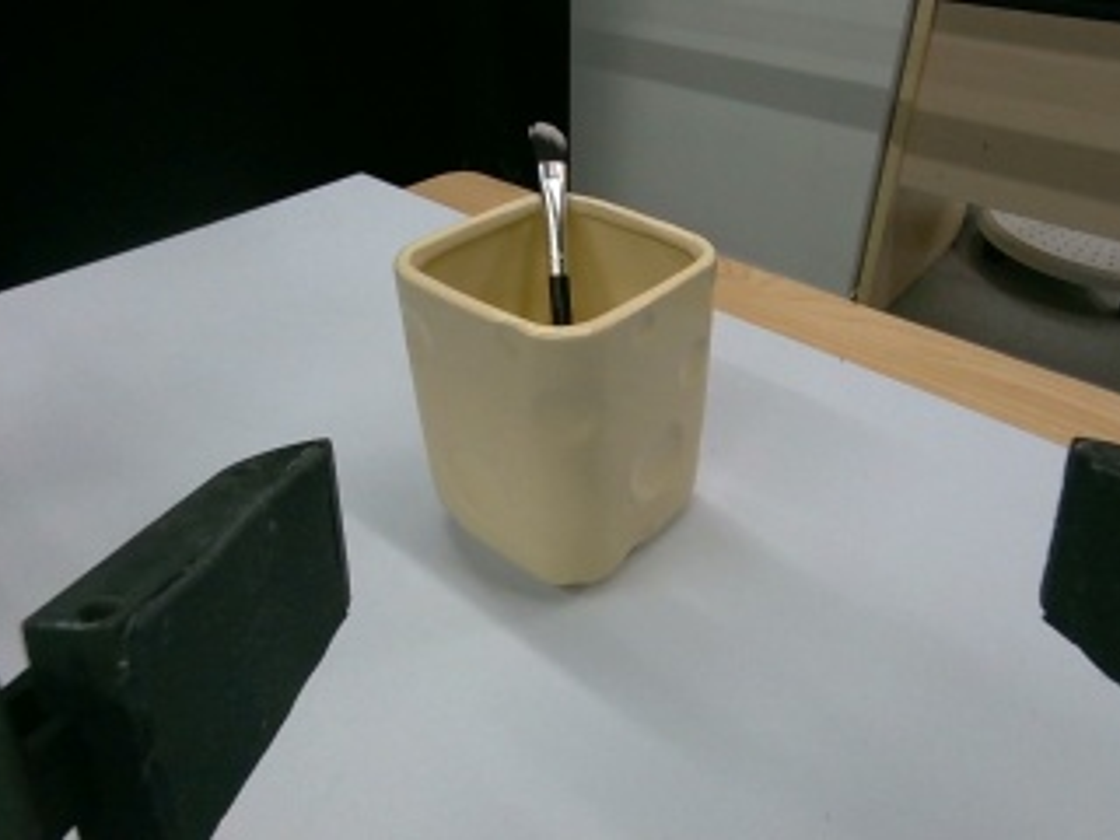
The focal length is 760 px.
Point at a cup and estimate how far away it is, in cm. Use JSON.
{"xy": [561, 407], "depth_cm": 21.2}
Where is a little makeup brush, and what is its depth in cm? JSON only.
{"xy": [551, 148], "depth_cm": 26.7}
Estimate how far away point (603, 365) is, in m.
0.208
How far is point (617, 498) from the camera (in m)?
0.243
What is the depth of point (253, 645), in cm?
7.1
